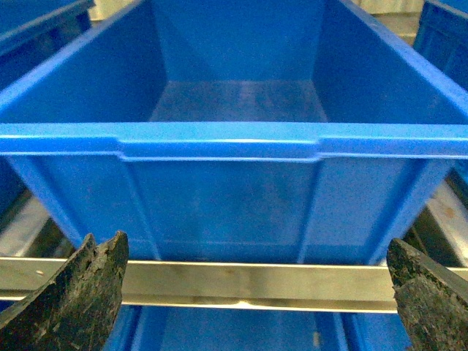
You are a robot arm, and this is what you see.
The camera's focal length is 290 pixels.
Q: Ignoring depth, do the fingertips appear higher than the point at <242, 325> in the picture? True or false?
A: True
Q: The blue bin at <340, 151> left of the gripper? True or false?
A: False
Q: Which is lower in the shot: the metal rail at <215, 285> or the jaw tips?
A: The metal rail at <215, 285>
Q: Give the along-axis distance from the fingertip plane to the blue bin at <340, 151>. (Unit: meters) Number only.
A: 0.077
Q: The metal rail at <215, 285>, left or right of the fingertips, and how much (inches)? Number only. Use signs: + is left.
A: 1.0
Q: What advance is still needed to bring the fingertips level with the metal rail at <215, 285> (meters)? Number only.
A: 0.117
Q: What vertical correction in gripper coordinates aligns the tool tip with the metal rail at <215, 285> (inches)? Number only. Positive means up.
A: -6.4
